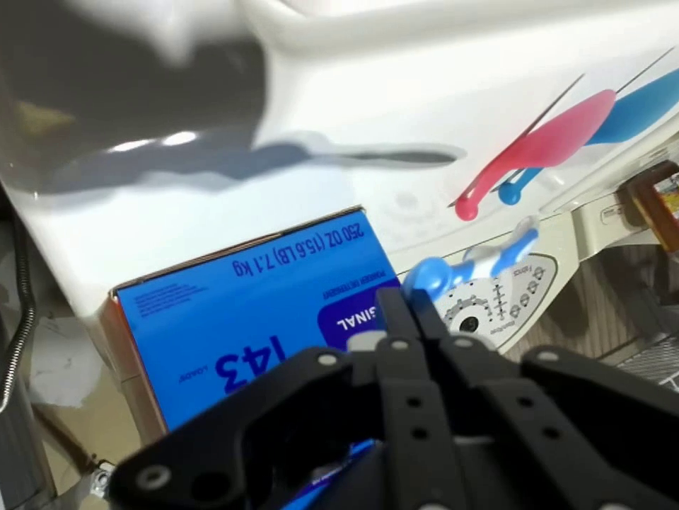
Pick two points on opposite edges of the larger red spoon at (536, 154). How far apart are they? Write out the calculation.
Actual size ≈ 2.3 cm
Edge pixels: (525, 136), (544, 166)
Size in the image = √((544 - 525)² + (166 - 136)²) = 36 px
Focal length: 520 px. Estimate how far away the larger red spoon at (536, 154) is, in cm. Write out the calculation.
Depth = focal length · actual size / size in the image = 520 · 2.3 / 36 = 33.2 cm
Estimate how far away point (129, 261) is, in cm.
25.5
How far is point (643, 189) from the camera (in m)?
0.763
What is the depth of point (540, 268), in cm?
76.0
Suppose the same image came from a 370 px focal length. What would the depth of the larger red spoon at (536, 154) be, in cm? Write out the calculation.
Depth = focal length · actual size / size in the image = 370 · 2.3 / 36 = 23.6 cm
